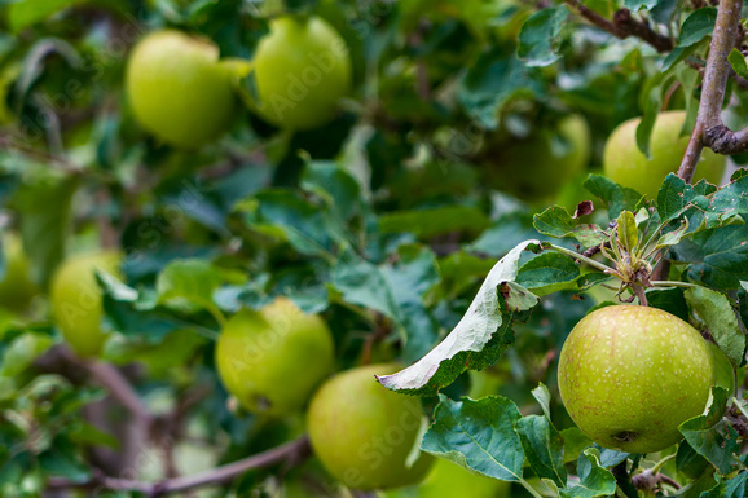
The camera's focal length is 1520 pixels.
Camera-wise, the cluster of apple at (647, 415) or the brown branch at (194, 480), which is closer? cluster of apple
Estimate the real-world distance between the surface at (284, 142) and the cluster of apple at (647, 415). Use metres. 0.640
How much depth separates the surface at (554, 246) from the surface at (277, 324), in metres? 0.286
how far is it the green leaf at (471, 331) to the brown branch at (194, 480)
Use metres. 0.476
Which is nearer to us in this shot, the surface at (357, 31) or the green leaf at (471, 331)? green leaf at (471, 331)
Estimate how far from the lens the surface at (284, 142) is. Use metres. 1.265
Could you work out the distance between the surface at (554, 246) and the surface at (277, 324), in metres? 0.330
